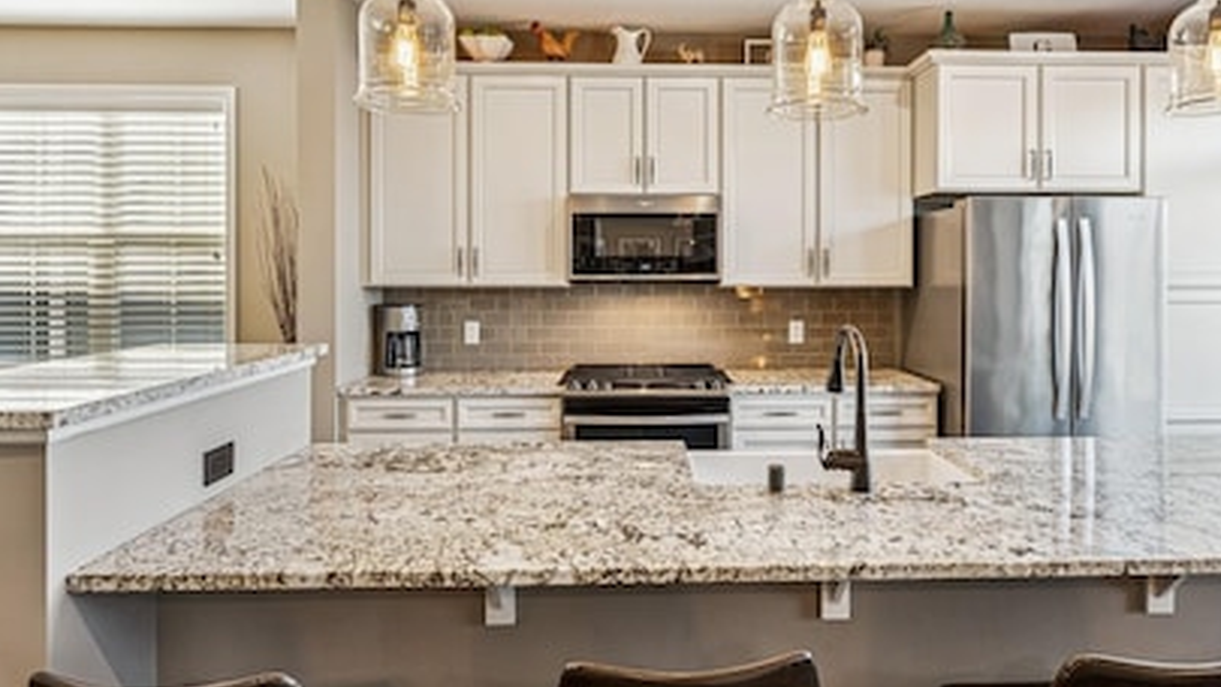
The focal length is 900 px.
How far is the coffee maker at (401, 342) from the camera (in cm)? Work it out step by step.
Endpoints: (398, 303), (398, 380)
Physical size ≈ 36.3 cm
Apparent size = 380 - 303 = 77 px
Depth = focal length · physical size / apparent size = 900 · 36.3 / 77 = 424.3 cm
